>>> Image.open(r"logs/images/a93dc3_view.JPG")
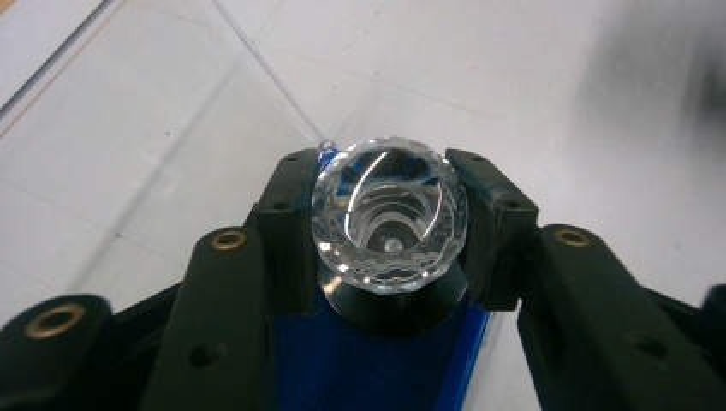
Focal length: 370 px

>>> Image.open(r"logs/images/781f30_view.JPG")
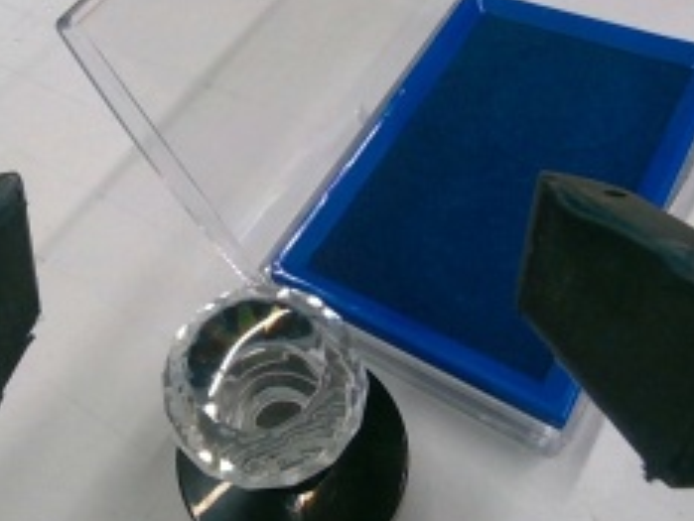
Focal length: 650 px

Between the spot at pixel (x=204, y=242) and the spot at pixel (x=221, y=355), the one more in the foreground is the spot at pixel (x=221, y=355).
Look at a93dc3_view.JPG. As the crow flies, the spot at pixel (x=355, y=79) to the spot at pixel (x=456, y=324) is 4.9 in.
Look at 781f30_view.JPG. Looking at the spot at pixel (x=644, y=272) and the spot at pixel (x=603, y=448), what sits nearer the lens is the spot at pixel (x=644, y=272).
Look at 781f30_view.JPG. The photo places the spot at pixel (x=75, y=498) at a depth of 6.3 in.
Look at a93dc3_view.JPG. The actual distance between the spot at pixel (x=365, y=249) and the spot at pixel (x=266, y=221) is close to 1.2 in.
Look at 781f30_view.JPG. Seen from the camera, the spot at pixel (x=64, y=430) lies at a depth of 6.7 in.
